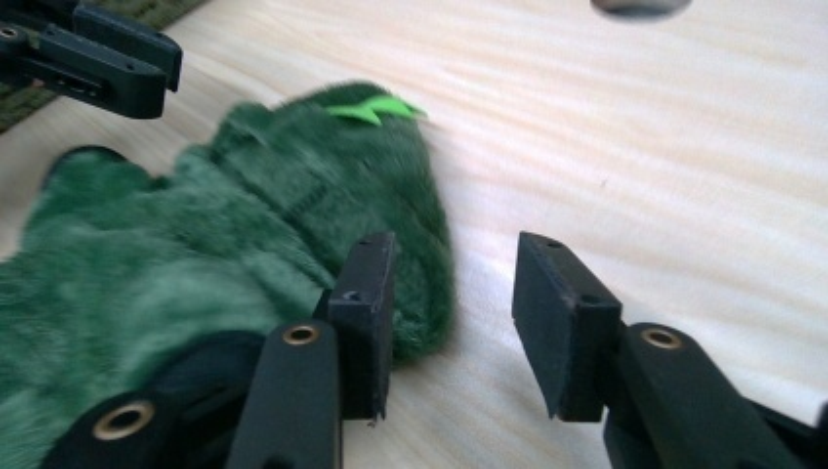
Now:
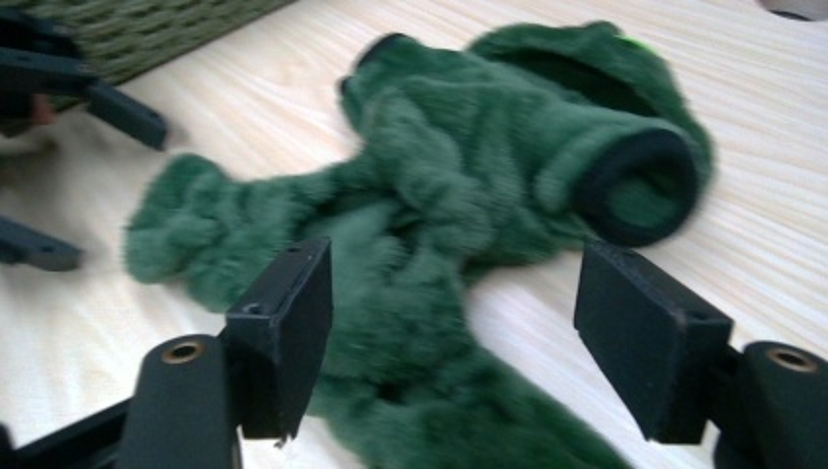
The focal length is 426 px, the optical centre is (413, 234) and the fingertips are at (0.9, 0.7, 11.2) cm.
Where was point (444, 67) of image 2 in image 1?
[109, 195]
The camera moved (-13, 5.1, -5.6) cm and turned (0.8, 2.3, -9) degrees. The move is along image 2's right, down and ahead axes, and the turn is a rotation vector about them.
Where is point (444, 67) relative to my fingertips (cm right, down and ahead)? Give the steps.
In image 1: (109, 195)
Lens distortion: small
Corrected for the turn = (109, 195) rotated by (-0.8, -2.3, 9) degrees = (93, 150)
Shift in x = 93 - 444 = -351 px
Pixels from centre = 93 - 413 = -320 px
Depth = (focal length * move right - pixels from centre * move ahead) / shift = (426 * (-13) - (-320) * (-5.6)) / (-351) = (-5538 - 1792) / (-351) = -7330 / (-351) = 20.9 cm
Right of the camera = (x - centre x) * depth / focal length = (444 - 413) * 20.9 / 426 = 1.5 cm
Down from the camera = (y - centre y) * depth / focal length = (67 - 234) * 20.9 / 426 = -8.2 cm
Offset = (right, down, depth) - fingertips = (1.5, -8.2, 20.9) - (0.9, 0.7, 11.2) = (0.6, -8.9, 9.7) cm
If I closed now, would that point be between the fingertips? no
